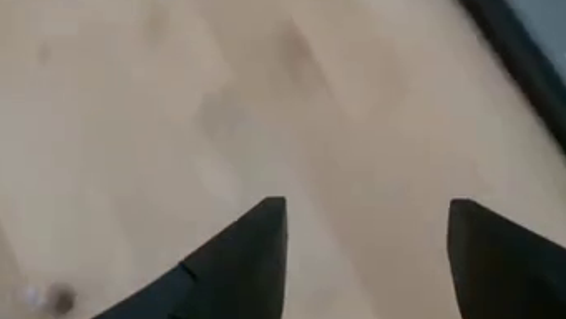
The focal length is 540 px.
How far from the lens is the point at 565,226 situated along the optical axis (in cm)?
30.6

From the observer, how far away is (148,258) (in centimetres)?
27.0

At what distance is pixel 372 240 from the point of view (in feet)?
0.946

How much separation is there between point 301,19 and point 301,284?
155 mm

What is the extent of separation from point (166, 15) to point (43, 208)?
4.85 inches

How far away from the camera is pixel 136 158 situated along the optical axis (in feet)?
0.931

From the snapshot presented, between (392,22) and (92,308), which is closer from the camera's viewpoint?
(92,308)

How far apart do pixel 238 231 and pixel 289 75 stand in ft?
0.757

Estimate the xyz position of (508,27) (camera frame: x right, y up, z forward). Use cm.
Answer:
(14.2, 8.3, 32.4)

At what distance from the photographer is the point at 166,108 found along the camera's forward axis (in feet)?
0.963

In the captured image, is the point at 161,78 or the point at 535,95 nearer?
the point at 161,78

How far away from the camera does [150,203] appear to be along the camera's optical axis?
27.8cm

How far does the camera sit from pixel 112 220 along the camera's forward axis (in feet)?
0.896

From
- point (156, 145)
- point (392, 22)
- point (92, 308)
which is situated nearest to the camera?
point (92, 308)

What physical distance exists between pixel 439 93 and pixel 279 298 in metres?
0.252

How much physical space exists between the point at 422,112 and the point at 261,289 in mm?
255

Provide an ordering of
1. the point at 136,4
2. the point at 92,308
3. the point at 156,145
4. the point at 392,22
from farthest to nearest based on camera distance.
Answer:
1. the point at 392,22
2. the point at 136,4
3. the point at 156,145
4. the point at 92,308

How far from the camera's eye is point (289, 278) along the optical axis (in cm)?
27.7

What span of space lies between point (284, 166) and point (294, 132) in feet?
0.069

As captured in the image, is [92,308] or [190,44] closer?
[92,308]

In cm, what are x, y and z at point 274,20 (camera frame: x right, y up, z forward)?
(-0.5, 8.3, 31.9)

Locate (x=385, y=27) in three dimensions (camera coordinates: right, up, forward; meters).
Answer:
(0.065, 0.083, 0.328)

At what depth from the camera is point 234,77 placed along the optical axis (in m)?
0.304
